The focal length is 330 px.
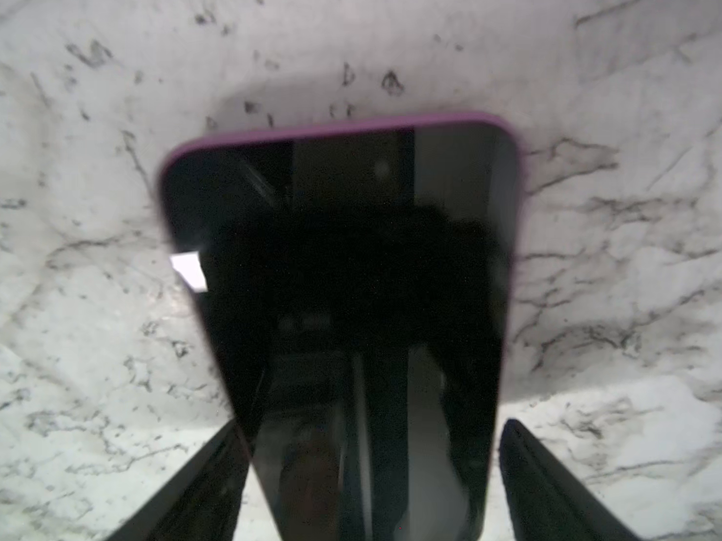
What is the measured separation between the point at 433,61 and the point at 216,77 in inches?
1.72

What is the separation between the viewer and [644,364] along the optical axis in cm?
10.1

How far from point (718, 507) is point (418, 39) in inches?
8.21

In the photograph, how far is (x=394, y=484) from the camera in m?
0.106

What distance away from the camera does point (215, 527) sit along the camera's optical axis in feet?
0.273

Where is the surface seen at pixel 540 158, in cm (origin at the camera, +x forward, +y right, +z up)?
(7.3, 4.2, 2.4)

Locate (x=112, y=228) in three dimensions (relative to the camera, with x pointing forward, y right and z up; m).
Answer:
(0.078, -0.057, 0.009)

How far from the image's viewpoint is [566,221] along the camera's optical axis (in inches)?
3.13

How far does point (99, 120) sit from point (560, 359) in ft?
0.426

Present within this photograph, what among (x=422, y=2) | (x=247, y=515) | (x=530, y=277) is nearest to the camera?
(x=422, y=2)

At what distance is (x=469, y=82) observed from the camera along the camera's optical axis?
6.6cm

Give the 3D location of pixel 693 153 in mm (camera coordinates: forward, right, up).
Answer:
(73, 80, 26)

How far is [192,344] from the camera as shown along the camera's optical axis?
0.302 feet

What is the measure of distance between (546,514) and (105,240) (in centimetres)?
11.6

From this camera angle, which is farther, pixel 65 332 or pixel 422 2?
pixel 65 332

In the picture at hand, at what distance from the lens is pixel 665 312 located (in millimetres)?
92

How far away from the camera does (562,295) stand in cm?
8.9

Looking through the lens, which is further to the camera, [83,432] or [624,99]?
[83,432]

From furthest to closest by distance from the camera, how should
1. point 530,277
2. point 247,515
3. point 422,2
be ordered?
1. point 247,515
2. point 530,277
3. point 422,2

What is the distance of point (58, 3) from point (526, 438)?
0.429ft

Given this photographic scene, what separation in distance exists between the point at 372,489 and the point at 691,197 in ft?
0.387

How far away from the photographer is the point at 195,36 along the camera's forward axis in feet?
0.203

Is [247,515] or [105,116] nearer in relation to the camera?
[105,116]
